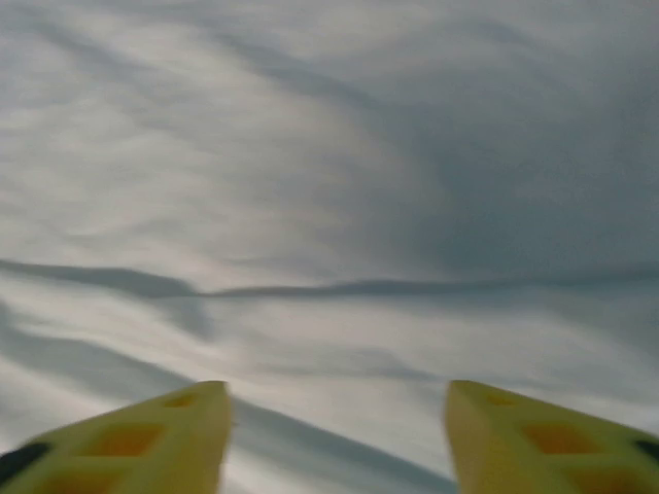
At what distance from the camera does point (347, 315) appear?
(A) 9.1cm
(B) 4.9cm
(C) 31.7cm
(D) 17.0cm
(D) 17.0cm
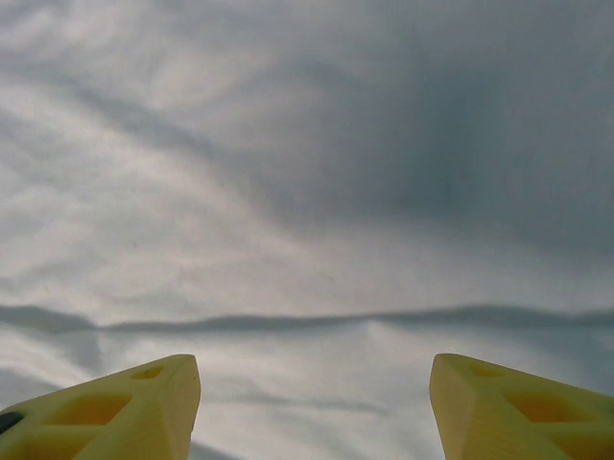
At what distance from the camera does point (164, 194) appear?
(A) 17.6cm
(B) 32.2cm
(A) 17.6cm
